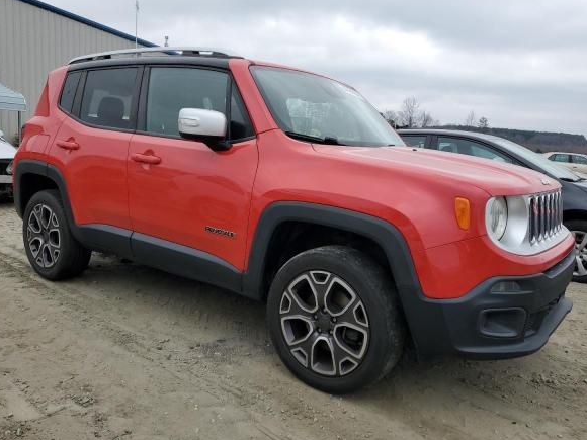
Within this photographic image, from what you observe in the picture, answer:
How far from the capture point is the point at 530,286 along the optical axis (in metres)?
2.28

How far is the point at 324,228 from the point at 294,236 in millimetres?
194

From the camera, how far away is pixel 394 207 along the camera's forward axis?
2322 mm

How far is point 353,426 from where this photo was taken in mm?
2398

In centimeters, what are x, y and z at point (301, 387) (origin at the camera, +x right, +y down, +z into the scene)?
(4, 93, 271)

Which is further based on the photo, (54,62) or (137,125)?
(54,62)

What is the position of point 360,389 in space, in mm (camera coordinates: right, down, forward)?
(361, 912, 2606)

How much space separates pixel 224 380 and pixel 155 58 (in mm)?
2325

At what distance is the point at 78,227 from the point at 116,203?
54 centimetres

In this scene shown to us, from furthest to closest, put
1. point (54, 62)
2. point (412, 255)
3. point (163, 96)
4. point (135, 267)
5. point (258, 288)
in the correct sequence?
point (54, 62), point (135, 267), point (163, 96), point (258, 288), point (412, 255)

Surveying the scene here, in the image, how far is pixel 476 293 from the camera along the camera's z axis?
7.28ft

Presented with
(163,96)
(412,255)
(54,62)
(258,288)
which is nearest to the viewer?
(412,255)

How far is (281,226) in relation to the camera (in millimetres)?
2761

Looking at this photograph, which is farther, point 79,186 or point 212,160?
point 79,186

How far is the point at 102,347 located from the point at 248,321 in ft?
3.37

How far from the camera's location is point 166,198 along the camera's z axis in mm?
3199

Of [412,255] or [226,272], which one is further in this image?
[226,272]

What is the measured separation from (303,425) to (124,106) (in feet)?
8.50

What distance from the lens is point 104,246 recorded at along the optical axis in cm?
372

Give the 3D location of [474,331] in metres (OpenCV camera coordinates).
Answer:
(0.84, 0.52, 2.26)

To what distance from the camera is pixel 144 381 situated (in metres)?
2.69

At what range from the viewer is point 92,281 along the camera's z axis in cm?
430

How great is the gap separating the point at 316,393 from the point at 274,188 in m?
1.15
